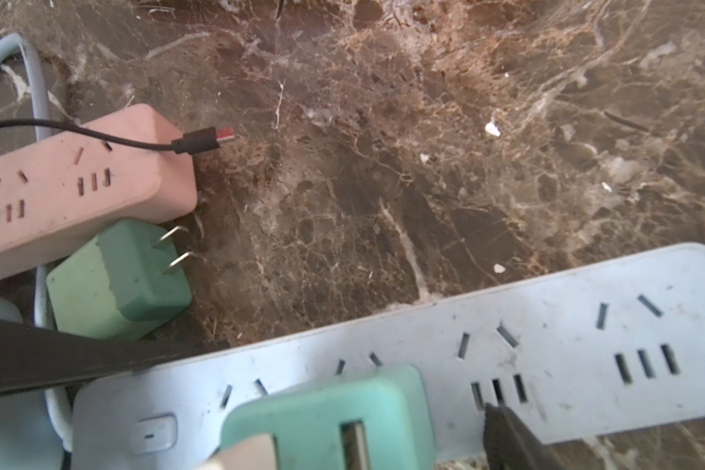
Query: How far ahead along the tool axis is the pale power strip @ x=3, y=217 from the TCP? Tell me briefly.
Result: Something like 7.1 cm.
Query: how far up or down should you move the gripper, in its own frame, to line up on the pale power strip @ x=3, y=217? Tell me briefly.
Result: Shift 2.9 cm up.
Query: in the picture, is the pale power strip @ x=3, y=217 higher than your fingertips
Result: Yes.
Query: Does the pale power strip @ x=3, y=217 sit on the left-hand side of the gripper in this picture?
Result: Yes
